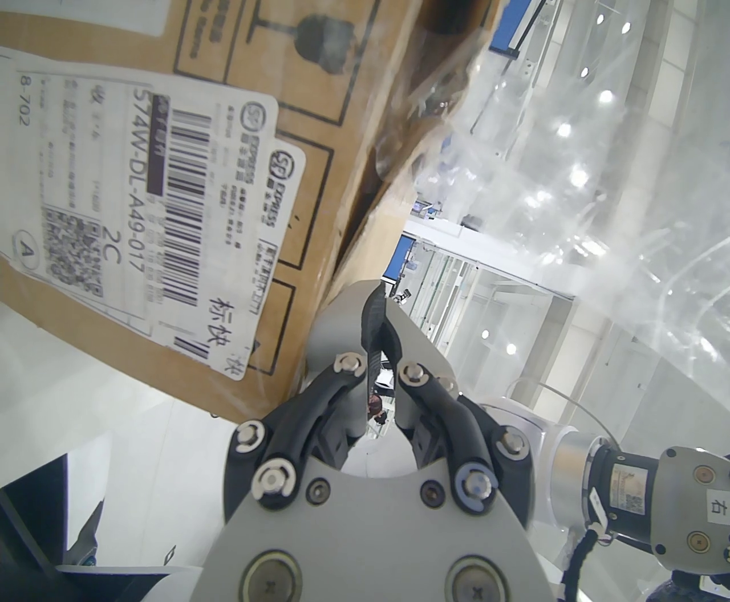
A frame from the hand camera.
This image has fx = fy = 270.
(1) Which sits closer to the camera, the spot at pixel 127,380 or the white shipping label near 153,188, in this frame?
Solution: The white shipping label near 153,188
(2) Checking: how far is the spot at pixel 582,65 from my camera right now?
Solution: ~3963 mm
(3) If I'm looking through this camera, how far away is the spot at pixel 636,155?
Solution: ~3800 mm
